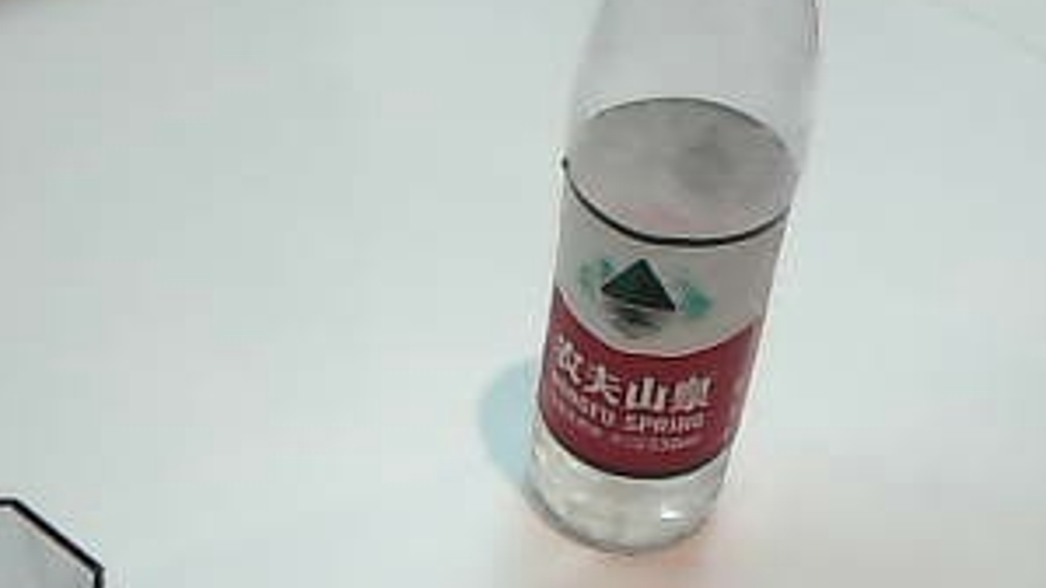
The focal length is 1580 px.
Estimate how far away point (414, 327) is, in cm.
57.4
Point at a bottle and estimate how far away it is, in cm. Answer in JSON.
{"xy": [687, 124], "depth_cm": 39.7}
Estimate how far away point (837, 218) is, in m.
0.626
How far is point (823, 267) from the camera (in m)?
0.605
